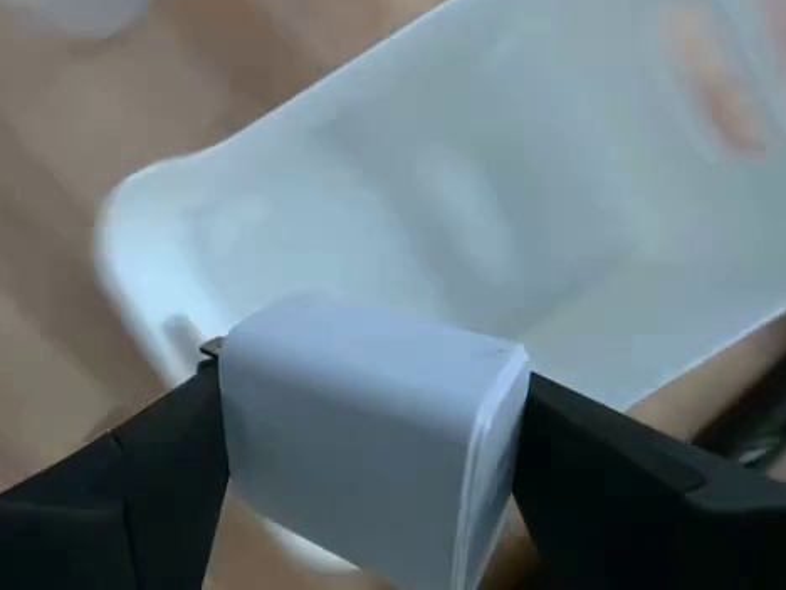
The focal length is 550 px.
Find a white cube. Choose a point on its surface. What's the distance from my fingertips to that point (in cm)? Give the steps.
Where the fingertips would meet: at (371, 382), depth ≈ 10.9 cm
White cube: at (358, 439), depth ≈ 8.2 cm
Forward = object depth - fingertip depth = 8.2 - 10.9 = -2.7 cm
Right of the fingertips ≈ -0.5 cm
Down from the fingertips ≈ 0.4 cm
Distance = √(forward² + right² + down²) = √((-2.7)² + (-0.5)² + 0.4²) = 2.8 cm
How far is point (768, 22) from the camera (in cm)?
23.8
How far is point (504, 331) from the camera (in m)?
0.246
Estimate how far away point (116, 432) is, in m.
0.075
